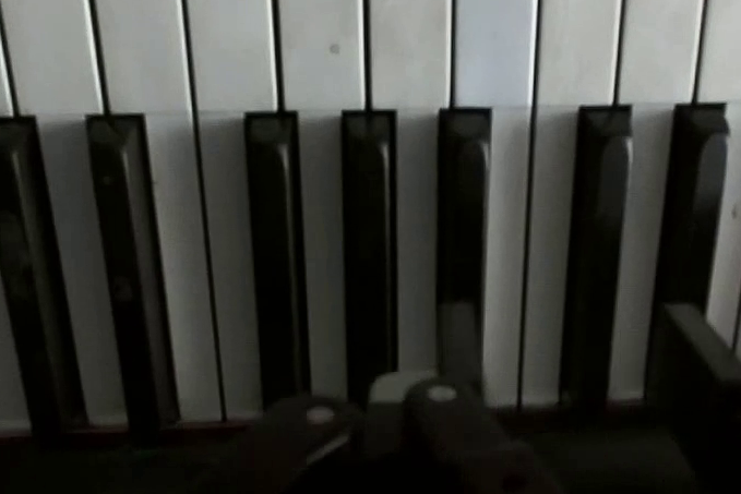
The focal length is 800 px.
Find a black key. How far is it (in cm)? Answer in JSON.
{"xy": [11, 151], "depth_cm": 20.9}
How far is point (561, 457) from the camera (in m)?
0.245
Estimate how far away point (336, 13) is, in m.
0.214
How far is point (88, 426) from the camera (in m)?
0.248
